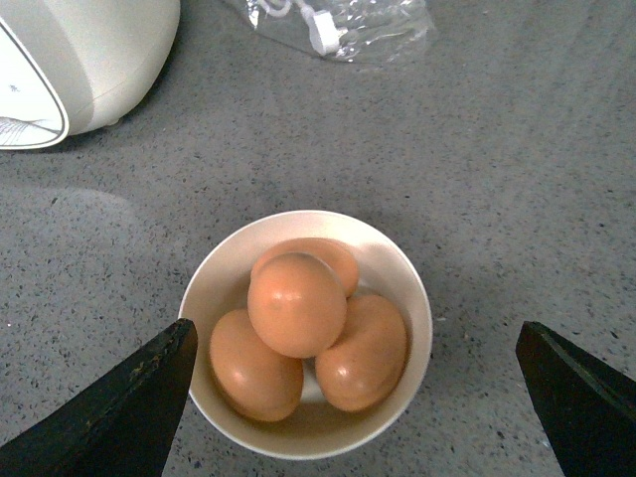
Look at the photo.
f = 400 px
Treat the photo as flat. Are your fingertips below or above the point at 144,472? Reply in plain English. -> In the photo, the fingertips are above the point at 144,472.
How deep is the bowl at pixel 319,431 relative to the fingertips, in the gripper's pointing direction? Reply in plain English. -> The bowl at pixel 319,431 lies ahead of the gripper tips, along the gripper axis, by 3.2 cm.
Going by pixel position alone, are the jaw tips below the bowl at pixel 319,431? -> No.
